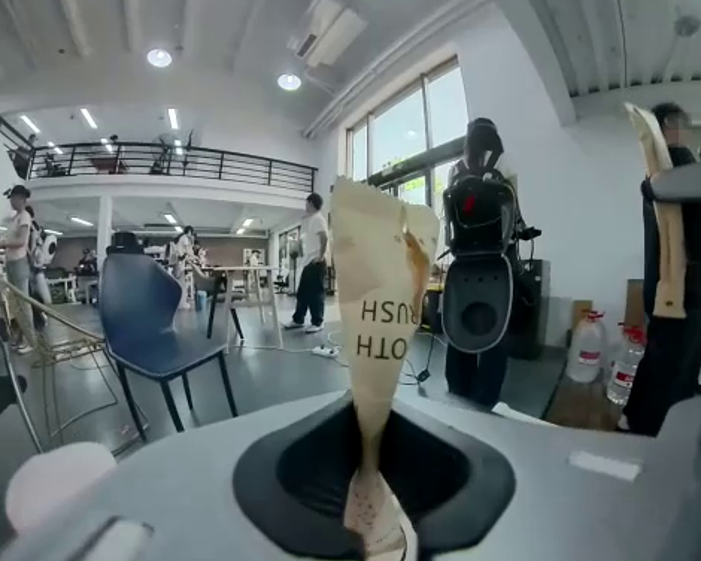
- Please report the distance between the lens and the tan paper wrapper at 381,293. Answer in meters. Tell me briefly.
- Somewhere near 0.08 m.
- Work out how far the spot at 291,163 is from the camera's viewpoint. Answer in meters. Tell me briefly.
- The spot at 291,163 sits about 5.88 m away.
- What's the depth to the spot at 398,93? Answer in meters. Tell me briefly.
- I'd say 3.88 m.
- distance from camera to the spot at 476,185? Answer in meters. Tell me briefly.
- Estimated at 0.93 m.
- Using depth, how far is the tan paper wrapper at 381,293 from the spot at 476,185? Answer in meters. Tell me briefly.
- About 1.13 m.
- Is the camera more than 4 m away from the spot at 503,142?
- no
